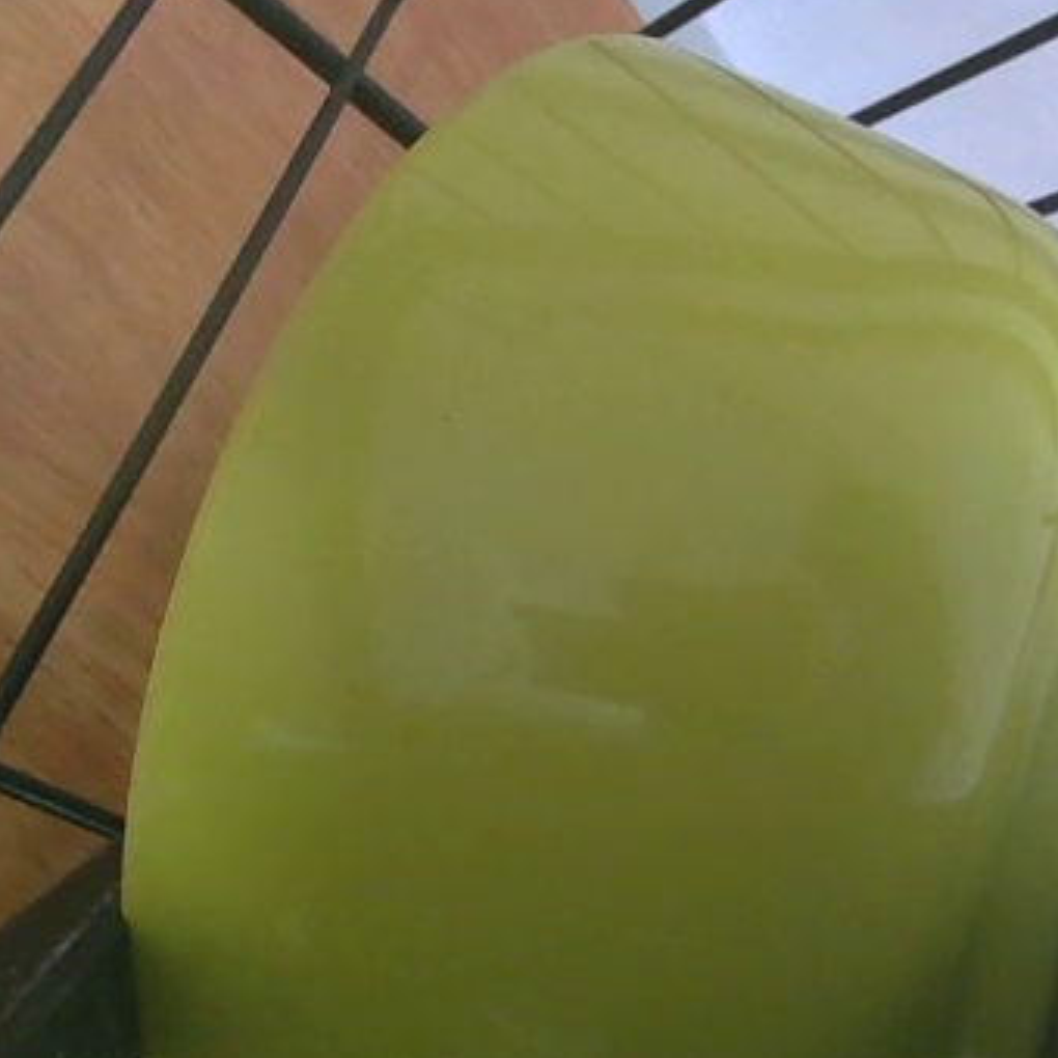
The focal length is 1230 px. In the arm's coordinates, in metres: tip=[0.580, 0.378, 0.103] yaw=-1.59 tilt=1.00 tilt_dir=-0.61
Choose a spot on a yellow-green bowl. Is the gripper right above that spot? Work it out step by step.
Yellow-green bowl: pixel (651, 642)
Going straight down, the gripper lands at: (587, 879)
Gap right in the image: about -0.014 m, after correcting for the viewing angle (in raw pixels, the point is right of the landing spot)
Gap up in the image: about 0.014 m
Image right, in the arm's axes = (cos(yaw), sin(yaw)) = (cos(-1.59), sin(-1.59)) = (-0.019, -1.000)
Image up, in the arm's axes = (-sin(yaw), cos(yaw)) = (1.000, -0.019)
Move = gap right * image right + gap up * image up = -0.014 * (-0.019, -1.000) + 0.014 * (1.000, -0.019) = (0.014, 0.014) m
New position = tip + move = (0.580, 0.378) + (0.014, 0.014) = (0.594, 0.392) m
Length of the move = sqrt(0.014^2 + 0.014^2) = 0.01980 m
Lined up (within 0.02 m)? 0.01980 < 0.02, so yes
